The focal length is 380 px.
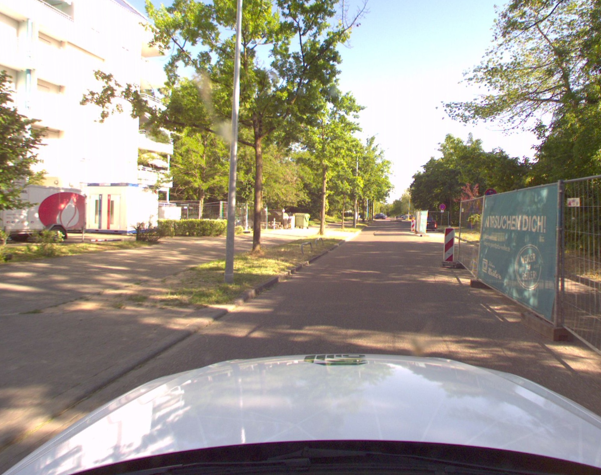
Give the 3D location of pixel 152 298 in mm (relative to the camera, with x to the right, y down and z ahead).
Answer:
(-2536, 1023, 6831)

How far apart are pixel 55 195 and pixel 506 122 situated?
18.3 m

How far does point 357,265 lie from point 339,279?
2.63 meters

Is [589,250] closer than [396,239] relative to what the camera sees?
Yes

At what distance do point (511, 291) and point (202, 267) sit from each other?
7.20 metres

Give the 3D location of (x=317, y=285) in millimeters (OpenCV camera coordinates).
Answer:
(419, 1043, 8504)

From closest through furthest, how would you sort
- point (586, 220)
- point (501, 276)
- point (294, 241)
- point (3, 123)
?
1. point (501, 276)
2. point (3, 123)
3. point (586, 220)
4. point (294, 241)

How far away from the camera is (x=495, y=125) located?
14.7 meters

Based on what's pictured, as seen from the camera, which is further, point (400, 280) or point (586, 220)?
point (586, 220)

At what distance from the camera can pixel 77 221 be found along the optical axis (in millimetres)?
15864

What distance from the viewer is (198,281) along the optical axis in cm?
831

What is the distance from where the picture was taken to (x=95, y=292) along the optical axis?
709 cm

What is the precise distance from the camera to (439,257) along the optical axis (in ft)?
44.4

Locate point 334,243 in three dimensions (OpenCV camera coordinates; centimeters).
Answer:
(188, 27, 1971)

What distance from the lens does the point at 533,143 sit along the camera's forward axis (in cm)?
1500

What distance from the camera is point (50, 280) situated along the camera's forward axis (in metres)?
7.81

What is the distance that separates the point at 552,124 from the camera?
9.30 m

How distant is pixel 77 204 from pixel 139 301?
11.5 meters

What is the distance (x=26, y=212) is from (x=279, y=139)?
15.2 metres

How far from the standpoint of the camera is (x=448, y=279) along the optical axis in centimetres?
872

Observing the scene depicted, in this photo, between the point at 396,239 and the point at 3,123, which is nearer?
the point at 3,123

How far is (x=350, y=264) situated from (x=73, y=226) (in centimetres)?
1135

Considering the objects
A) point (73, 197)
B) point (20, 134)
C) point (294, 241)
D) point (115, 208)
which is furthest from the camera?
point (115, 208)
